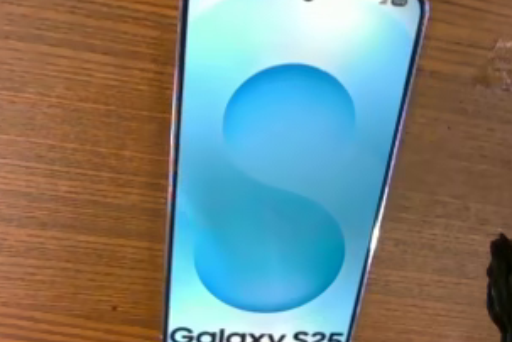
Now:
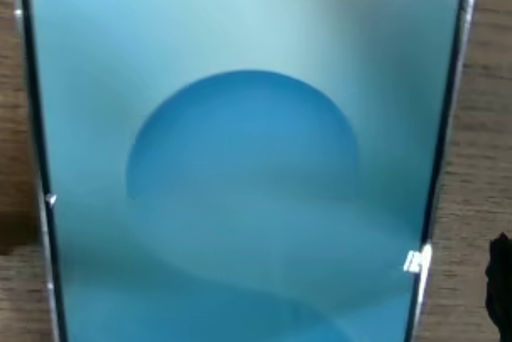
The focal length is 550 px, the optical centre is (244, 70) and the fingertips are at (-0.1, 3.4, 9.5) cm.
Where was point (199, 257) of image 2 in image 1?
[257, 168]
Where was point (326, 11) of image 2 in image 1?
[344, 35]
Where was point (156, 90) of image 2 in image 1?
[247, 70]
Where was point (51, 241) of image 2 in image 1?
[176, 151]
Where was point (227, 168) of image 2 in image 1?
[280, 117]
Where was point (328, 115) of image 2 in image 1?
[339, 92]
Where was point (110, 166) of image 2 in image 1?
[216, 110]
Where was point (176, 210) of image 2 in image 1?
[249, 139]
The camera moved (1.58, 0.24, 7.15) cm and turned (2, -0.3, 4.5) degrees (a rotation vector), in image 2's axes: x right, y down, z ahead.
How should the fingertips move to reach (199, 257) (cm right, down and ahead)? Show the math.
Same point in image 1: (257, 168)
Lens distortion: small
Without the rotation = (257, 168) rotated by (-2, 0.3, -4.5) degrees = (268, 186)
Shift in y = 186 − 257 = -71 px
Pixels from centre = 186 − 70 = 116 px
Depth = (focal length × move down − pixels from centre × move ahead) / shift = (550 × 0.24 − 116 × 7.15) / (-71) = (132 − 829.4) / (-71) = -697.4 / (-71) = 9.8 cm
Right of the camera = (x − centre x) × depth / focal length = (199 − 244) × 9.8 / 550 = -0.8 cm
Down from the camera = (y − centre y) × depth / focal length = (257 − 70) × 9.8 / 550 = 3.3 cm
Offset = (right, down, depth) − fingertips = (-0.8, 3.3, 9.8) − (-0.1, 3.4, 9.5) = (-0.7, -0.1, 0.3) cm
If I closed now, would that point be between the fingertips? yes
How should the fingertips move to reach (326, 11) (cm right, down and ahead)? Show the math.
Same point in image 1: (344, 35)
Lens distortion: small
Without the rotation = (344, 35) rotated by (-2, 0.3, -4.5) degrees = (344, 46)
Shift in y = 46 − 11 = 35 px
Pixels from centre = 46 − 70 = -24 px
Depth = (focal length × move down − pixels from centre × move ahead) / shift = (550 × 0.24 − (-24) × 7.15) / 35 = (132 − (-171.6)) / 35 = 303.6 / 35 = 8.7 cm
Right of the camera = (x − centre x) × depth / focal length = (326 − 244) × 8.7 / 550 = 1.3 cm
Down from the camera = (y − centre y) × depth / focal length = (11 − 70) × 8.7 / 550 = -0.9 cm
Offset = (right, down, depth) − fingertips = (1.3, -0.9, 8.7) − (-0.1, 3.4, 9.5) = (1.4, -4.3, -0.8) cm
If I closed now, would that point be between the fingertips? no
